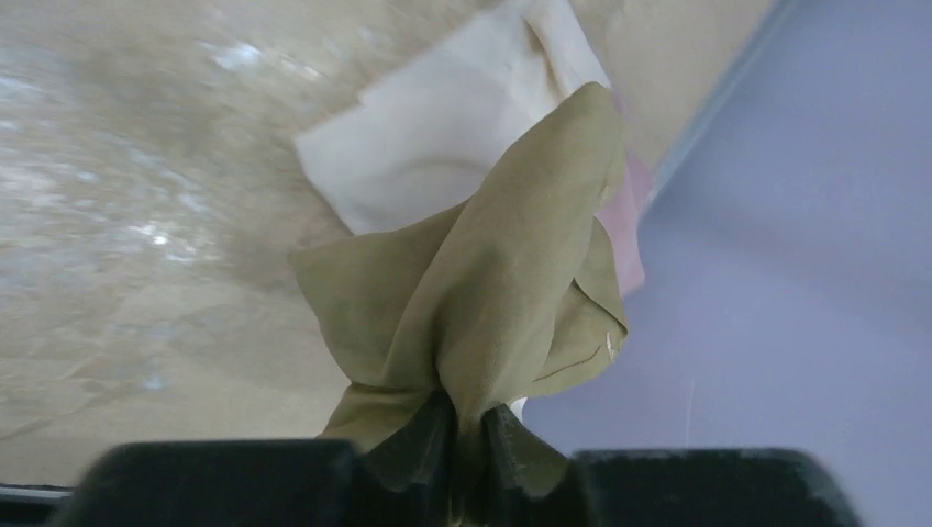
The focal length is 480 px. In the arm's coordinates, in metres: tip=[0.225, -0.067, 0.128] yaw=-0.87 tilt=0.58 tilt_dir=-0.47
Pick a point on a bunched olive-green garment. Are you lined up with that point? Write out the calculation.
Bunched olive-green garment: pixel (495, 286)
Spot straight below the gripper: (339, 239)
Gap right in the picture ≈ 0.001 m
Gap up in the picture ≈ 0.042 m (measured parallel to the ground, though from here the point appears below the landing spot)
Picture right, in the arm's axes = (cos(yaw), sin(yaw)) = (cos(-0.87), sin(-0.87)) = (0.645, -0.764)
Picture up, in the arm's axes = (-sin(yaw), cos(yaw)) = (0.764, 0.645)
Move = gap right · picture right + gap up · picture up = 0.001 · (0.645, -0.764) + 0.042 · (0.764, 0.645) = (0.033, 0.026) m
Target = tip + move = (0.225, -0.067) + (0.033, 0.026) = (0.258, -0.041) m
Distance to move = √(0.033² + 0.026²) = 0.042 m
Lined up (within 0.02 m)? 0.042 ≥ 0.02, so no
